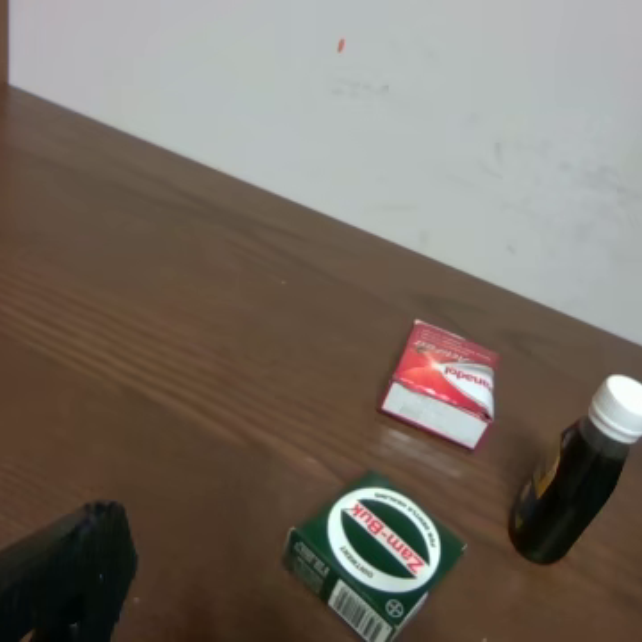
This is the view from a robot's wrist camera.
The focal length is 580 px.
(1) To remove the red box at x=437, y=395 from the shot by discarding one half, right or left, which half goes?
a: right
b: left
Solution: a
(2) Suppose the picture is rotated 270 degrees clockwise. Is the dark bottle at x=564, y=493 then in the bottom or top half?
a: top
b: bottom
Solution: a
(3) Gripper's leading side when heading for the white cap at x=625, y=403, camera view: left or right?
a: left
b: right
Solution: b
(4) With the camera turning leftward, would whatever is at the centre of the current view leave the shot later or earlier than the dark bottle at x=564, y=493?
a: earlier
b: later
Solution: b
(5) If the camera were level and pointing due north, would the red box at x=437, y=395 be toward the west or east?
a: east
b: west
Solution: a
